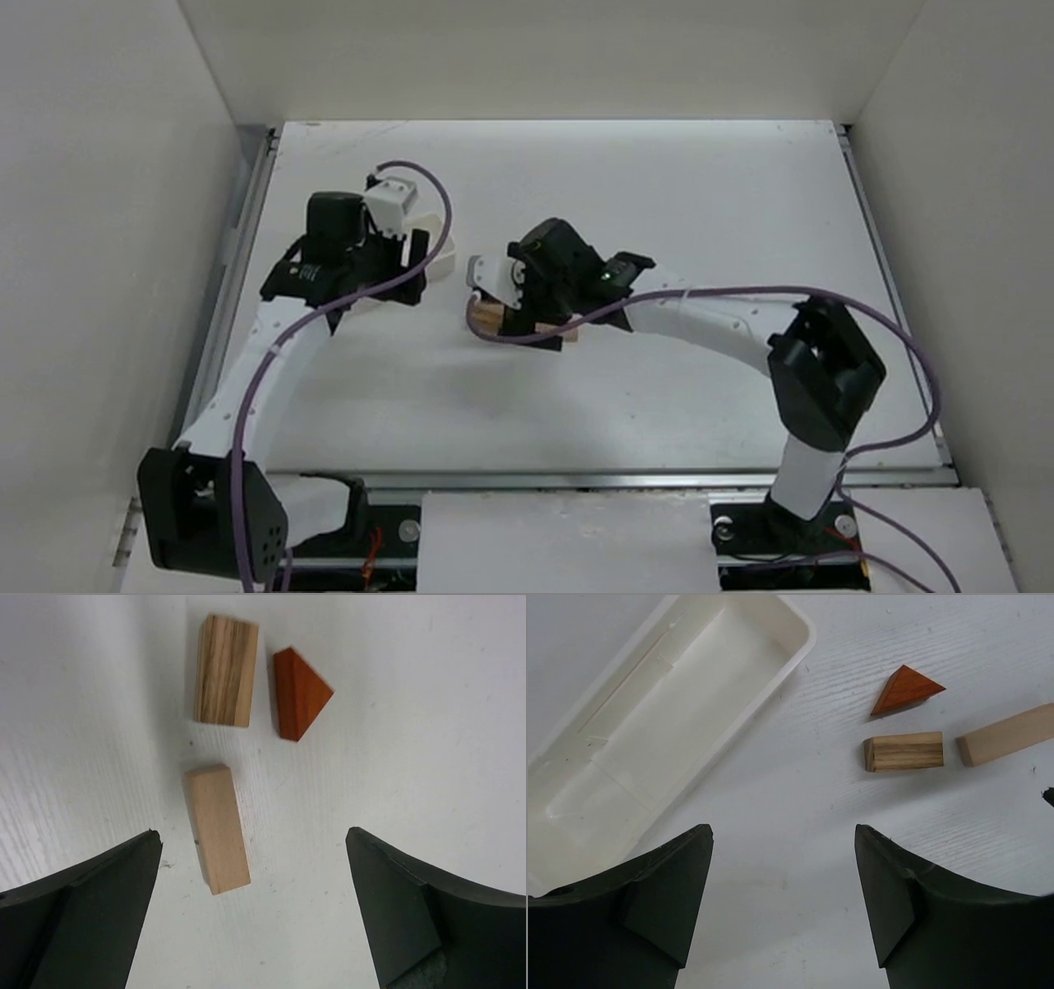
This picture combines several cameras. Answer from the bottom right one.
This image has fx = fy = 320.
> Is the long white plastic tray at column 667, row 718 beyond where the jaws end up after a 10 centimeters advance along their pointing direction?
Yes
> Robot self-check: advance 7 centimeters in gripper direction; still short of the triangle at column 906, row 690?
Yes
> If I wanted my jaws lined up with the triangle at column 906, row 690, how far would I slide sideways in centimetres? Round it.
Right by 10 centimeters
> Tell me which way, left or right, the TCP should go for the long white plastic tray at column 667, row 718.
Left
